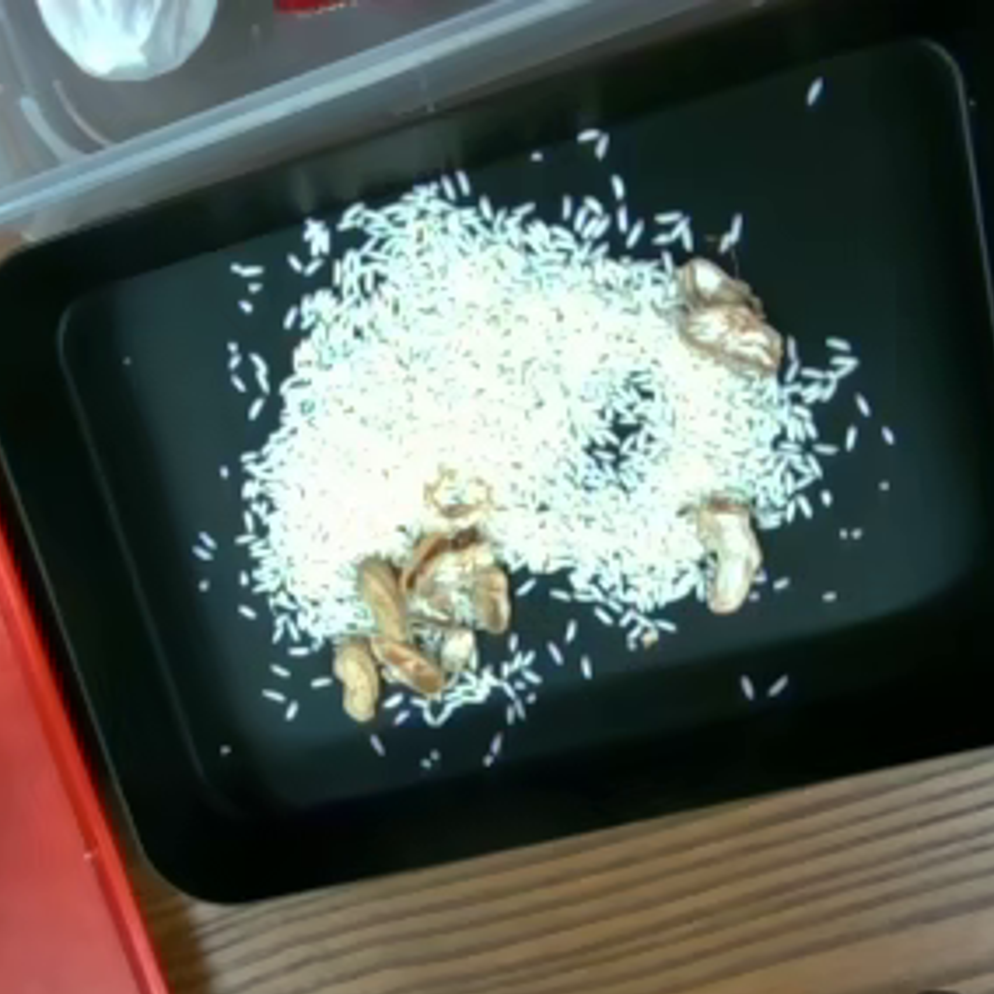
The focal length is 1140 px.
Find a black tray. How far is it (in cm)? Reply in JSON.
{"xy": [911, 187], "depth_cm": 28.9}
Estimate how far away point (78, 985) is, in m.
0.38
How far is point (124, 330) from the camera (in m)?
0.32
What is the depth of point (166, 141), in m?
0.21
